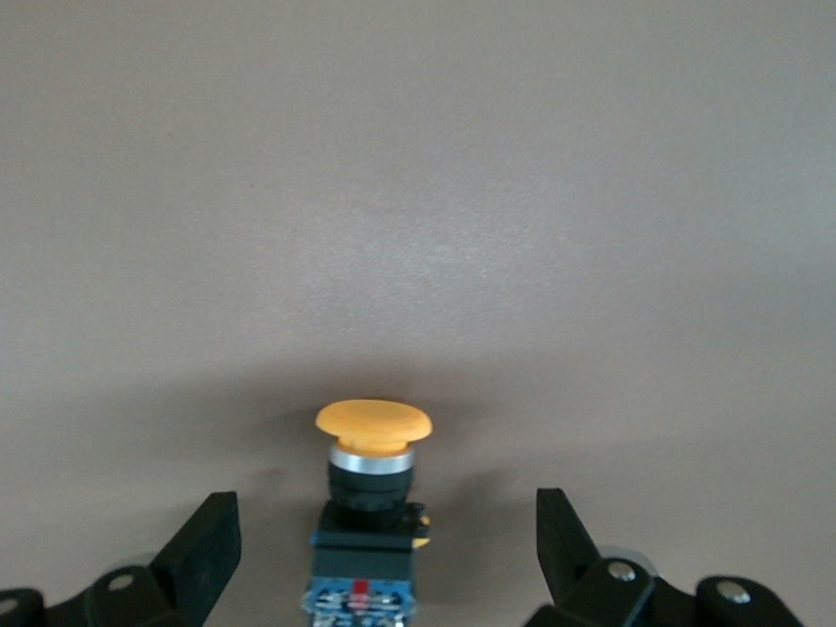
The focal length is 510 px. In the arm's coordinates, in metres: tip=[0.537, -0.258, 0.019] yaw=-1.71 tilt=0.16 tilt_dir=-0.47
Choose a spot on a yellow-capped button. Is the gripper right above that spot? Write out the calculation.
Yellow-capped button: at (370, 427)
Spot straight below the gripper: (387, 498)
Offset right in the image ≈ -0.005 m
Offset up in the image ≈ 0.023 m
Image right, in the arm's axes = (cos(yaw), sin(yaw)) = (cos(-1.71), sin(-1.71)) = (-0.139, -0.990)
Image up, in the arm's axes = (-sin(yaw), cos(yaw)) = (0.990, -0.139)
Move = offset right * image right + offset up * image up = -0.005 * (-0.139, -0.990) + 0.023 * (0.990, -0.139) = (0.023, 0.002) m
Goal = tip + move = (0.537, -0.258) + (0.023, 0.002) = (0.560, -0.256) m
Distance to move = sqrt(0.023^2 + 0.002^2) = 0.023 m
Lined up (within 0.02 m)? 0.023 >= 0.02, so no
